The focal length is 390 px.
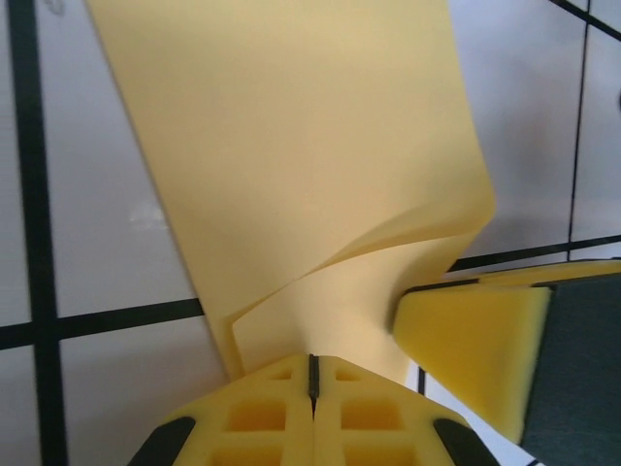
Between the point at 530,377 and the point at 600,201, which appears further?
the point at 600,201

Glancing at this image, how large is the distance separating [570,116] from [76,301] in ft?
0.63

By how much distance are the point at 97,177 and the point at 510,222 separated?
0.14 meters

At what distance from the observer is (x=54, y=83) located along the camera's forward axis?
6.4cm

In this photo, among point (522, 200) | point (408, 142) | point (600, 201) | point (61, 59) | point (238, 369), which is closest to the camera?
point (61, 59)

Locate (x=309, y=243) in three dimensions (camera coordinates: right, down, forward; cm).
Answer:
(0.0, 0.2, 9.6)

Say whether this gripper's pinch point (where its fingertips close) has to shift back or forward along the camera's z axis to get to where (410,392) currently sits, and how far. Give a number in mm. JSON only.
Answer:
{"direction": "back", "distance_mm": 21}

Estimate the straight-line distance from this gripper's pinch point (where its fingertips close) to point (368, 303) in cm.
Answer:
2.5

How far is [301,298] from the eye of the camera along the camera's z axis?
9.5 cm

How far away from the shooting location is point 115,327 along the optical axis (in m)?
0.07

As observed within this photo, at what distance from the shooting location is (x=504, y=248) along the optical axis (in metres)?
0.14

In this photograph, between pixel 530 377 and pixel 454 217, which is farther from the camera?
pixel 454 217

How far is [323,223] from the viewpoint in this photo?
9.7 centimetres

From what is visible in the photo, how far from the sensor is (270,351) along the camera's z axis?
0.09 m

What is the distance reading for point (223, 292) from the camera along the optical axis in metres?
0.08

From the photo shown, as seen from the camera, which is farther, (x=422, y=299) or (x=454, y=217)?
(x=454, y=217)

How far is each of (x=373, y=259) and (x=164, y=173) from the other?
5.9 cm

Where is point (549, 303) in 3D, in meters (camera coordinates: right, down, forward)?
(0.052, 0.015, 0.082)

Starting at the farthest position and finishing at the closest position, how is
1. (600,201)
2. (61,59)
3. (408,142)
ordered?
(600,201), (408,142), (61,59)

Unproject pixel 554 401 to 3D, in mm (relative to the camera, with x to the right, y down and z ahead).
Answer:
(52, 35, 81)

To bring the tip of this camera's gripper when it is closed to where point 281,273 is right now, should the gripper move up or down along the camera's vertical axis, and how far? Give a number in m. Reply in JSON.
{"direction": "up", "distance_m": 0.025}

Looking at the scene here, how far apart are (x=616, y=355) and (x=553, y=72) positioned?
12.2 cm

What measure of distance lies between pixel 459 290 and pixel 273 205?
5.2 cm

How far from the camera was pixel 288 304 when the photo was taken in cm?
9.4

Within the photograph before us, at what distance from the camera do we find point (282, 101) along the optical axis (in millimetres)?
88

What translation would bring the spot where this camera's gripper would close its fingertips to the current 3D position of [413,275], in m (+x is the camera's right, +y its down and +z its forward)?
(0.030, -0.022, 0.022)

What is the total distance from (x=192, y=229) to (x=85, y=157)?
2.3cm
